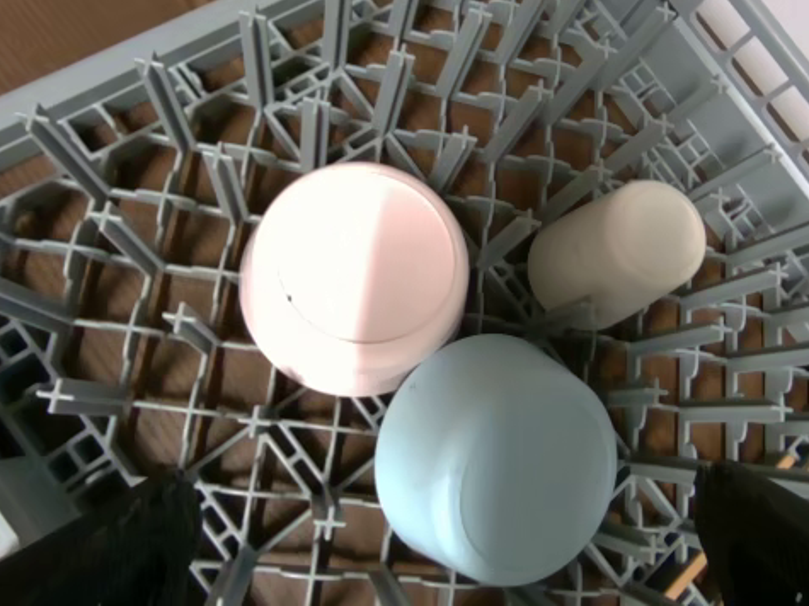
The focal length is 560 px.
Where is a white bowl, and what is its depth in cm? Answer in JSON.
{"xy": [353, 273], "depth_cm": 24.8}
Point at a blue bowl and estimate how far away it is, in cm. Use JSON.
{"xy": [496, 453], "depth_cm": 23.4}
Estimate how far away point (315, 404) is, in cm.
31.9
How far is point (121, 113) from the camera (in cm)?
32.6
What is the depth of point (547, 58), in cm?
39.8
